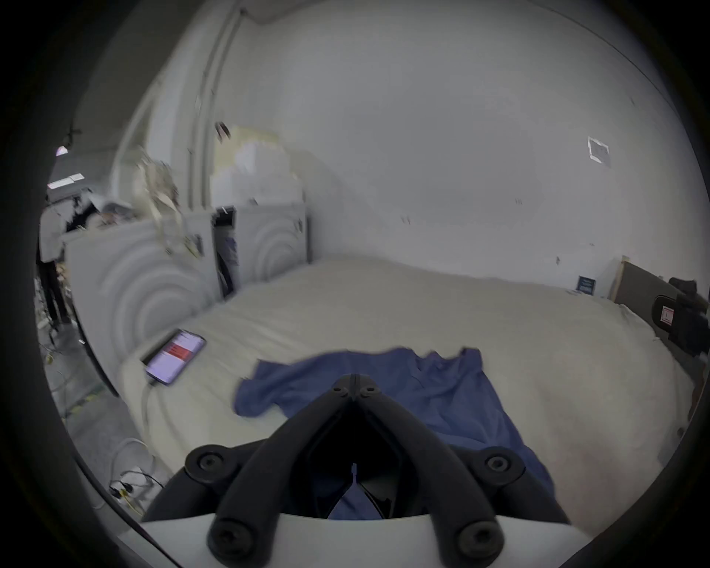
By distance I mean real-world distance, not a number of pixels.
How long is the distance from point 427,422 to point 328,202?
1.301 m

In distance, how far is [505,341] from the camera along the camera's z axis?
472 mm

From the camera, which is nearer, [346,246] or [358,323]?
[358,323]

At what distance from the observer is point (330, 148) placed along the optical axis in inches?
45.80

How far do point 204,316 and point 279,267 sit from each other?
1.881 feet

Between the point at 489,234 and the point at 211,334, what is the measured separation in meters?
1.316

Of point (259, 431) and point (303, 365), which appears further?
point (303, 365)

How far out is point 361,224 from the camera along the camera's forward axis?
1.264 metres

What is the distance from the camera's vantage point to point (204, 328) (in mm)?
479

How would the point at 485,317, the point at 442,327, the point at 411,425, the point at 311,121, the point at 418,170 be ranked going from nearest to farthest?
the point at 411,425 → the point at 442,327 → the point at 485,317 → the point at 418,170 → the point at 311,121

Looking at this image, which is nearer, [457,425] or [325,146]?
[457,425]

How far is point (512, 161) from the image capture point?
0.810m

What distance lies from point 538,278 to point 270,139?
6.130 ft

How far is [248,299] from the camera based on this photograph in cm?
66.5

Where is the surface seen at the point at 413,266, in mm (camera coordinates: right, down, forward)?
(345, -113, 1224)

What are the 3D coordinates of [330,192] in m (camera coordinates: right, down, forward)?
(-0.163, -0.595, 1.268)

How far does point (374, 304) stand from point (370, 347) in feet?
0.737

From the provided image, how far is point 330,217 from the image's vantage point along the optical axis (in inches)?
52.16

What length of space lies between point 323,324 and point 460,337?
0.369 m

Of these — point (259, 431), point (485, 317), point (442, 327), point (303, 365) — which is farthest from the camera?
point (485, 317)

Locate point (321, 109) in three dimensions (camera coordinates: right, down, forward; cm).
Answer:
(-23.1, -119.0, 108.4)

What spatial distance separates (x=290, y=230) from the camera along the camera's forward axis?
1115mm

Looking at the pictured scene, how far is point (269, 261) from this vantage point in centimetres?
98.8
